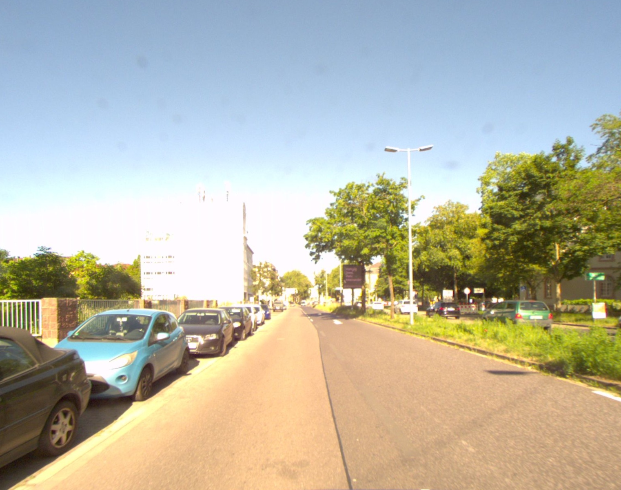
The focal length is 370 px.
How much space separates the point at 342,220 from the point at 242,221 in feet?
162

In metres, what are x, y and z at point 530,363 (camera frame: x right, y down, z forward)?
(4.71, 2.53, 7.77)

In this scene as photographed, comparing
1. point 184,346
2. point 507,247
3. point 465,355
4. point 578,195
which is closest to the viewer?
point 184,346

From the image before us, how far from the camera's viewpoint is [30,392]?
11.0 feet

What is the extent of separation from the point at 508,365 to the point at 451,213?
154 ft

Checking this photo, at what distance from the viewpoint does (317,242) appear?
32950mm

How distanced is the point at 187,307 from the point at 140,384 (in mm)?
18826

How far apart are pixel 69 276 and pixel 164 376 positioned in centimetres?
3210

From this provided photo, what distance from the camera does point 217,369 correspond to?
30.4 feet

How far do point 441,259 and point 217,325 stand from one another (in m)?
44.8

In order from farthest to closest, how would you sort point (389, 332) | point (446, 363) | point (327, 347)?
point (389, 332) → point (327, 347) → point (446, 363)

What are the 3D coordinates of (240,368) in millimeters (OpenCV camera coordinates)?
(-1844, 3227, 9302)

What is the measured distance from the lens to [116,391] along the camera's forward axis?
5.26m

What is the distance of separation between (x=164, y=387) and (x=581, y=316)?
28805 mm

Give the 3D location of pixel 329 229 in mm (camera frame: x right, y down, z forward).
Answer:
(1506, -1108, 30393)

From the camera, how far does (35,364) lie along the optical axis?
3.65 metres

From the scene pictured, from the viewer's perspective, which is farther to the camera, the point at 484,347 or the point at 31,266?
the point at 31,266

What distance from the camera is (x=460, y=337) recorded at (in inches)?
479

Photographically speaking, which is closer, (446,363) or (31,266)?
(446,363)

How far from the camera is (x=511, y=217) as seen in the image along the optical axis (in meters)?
27.1

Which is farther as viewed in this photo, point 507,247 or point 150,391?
point 507,247

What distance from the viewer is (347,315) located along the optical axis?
36.1m

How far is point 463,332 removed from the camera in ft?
41.0
